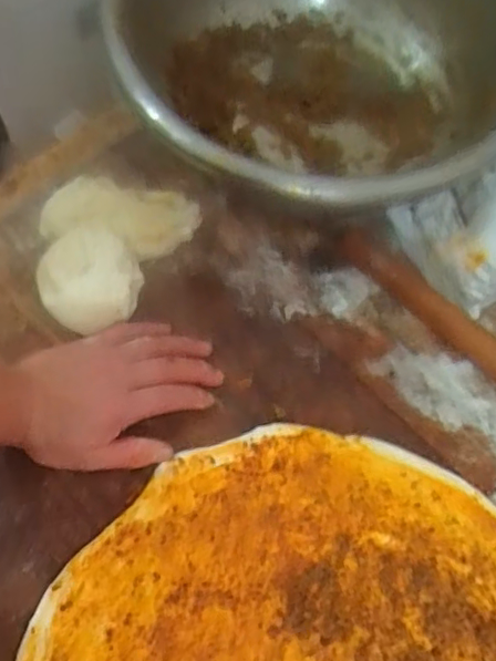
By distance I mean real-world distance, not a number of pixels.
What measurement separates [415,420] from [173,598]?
0.727ft

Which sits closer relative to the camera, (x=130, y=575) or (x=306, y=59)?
(x=130, y=575)

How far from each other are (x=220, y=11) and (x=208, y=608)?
0.511 m

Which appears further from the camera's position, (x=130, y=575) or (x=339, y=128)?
(x=339, y=128)

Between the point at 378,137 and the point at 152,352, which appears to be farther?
the point at 378,137

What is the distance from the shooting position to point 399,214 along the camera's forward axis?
0.530 m

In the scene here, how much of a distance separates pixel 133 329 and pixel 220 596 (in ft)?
0.653

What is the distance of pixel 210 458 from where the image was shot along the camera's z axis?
0.455 metres

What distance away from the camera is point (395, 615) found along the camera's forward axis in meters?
0.428

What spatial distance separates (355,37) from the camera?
619 millimetres

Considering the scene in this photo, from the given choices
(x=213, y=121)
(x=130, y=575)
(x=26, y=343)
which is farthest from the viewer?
(x=213, y=121)

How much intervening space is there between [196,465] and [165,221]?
0.193 meters

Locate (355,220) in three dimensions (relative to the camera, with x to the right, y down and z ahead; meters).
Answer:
(0.090, -0.092, 0.533)

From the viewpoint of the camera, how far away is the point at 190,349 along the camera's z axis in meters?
0.476

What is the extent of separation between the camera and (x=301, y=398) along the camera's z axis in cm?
48.8

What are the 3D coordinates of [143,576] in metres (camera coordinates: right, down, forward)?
(-0.071, 0.167, 0.423)

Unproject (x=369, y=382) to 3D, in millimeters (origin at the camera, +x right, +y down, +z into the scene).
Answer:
(95, 41, 499)

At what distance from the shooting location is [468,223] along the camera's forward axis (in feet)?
1.638

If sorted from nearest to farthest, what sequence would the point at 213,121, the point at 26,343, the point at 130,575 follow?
the point at 130,575 < the point at 26,343 < the point at 213,121

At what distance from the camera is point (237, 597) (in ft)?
1.389

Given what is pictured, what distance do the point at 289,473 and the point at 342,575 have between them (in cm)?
7.7

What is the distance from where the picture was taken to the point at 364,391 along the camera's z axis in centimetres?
49.7

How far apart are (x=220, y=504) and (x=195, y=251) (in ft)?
0.675
